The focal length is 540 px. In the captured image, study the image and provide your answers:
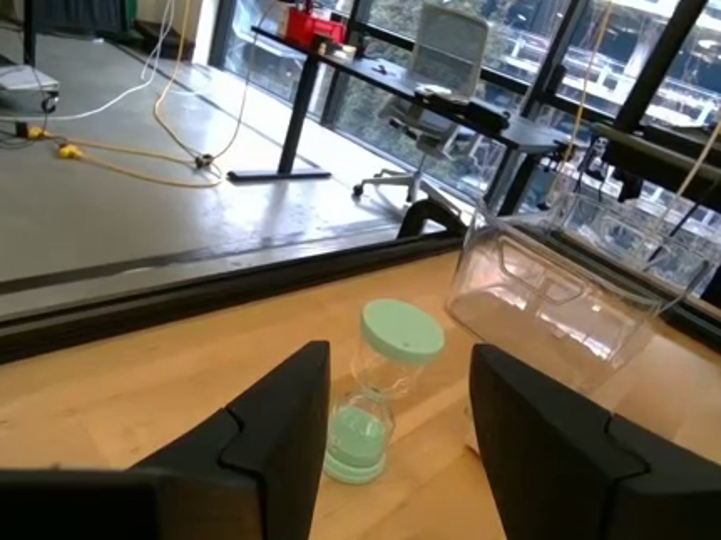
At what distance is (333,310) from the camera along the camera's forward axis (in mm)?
460

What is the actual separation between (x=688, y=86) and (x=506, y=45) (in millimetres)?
1170

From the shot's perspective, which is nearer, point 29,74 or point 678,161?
point 678,161

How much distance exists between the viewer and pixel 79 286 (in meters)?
1.73

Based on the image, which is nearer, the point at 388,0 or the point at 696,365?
the point at 696,365

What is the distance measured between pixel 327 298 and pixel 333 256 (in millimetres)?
53

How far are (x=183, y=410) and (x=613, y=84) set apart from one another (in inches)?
130.08

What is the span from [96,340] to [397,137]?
361.7 cm

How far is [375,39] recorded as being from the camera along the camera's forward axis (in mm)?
3790

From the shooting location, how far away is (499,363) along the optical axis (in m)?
0.09

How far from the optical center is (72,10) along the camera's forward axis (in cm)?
429.9

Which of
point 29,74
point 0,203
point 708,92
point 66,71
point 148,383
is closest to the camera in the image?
point 148,383

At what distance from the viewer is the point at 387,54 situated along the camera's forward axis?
3.75 metres

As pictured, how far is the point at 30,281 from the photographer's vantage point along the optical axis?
1660mm

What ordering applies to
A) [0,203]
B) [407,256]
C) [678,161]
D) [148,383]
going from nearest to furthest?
1. [148,383]
2. [407,256]
3. [678,161]
4. [0,203]

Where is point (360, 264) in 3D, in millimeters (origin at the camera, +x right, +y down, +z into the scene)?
(-1, -5, 532)

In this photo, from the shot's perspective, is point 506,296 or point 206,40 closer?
point 506,296

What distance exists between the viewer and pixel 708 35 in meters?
2.49

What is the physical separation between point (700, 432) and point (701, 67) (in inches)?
104.61

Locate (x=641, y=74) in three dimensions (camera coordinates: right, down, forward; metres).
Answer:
(0.574, -0.400, 1.115)

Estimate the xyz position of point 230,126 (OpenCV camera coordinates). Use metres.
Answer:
(-0.894, -0.983, 3.680)

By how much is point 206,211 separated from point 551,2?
235.2cm

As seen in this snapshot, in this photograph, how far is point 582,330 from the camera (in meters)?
0.44
